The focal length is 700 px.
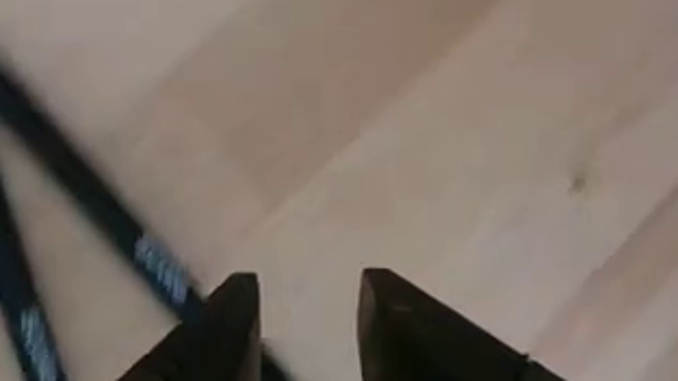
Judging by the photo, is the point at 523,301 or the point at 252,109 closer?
the point at 252,109

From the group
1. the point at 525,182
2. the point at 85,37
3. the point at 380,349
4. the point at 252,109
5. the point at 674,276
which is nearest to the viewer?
the point at 380,349

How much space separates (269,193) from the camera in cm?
20.5

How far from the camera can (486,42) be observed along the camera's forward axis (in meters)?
0.236

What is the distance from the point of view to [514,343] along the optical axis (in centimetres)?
26.0

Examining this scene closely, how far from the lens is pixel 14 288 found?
164mm

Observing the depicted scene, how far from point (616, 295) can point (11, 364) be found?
0.712 feet

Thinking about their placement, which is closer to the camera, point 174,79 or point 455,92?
point 174,79

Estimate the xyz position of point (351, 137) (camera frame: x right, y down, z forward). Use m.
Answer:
(0.003, -0.016, 0.216)

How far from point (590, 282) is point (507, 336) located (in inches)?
1.60

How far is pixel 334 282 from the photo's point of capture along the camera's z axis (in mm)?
220

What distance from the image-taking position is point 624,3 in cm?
26.4

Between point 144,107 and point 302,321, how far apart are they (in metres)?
0.081

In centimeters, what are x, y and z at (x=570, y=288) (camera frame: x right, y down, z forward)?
(8.2, 3.6, 27.0)

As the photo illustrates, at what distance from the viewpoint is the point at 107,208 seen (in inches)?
6.88

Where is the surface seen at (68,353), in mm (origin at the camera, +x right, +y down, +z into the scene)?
(-73, 44, 180)

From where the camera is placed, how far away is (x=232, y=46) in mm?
194

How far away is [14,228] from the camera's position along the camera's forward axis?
0.541 ft

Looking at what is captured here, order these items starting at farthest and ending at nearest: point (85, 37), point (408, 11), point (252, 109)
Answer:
point (408, 11), point (252, 109), point (85, 37)

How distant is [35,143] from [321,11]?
0.090 meters

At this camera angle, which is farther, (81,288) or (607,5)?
(607,5)

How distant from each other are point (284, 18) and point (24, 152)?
82 mm
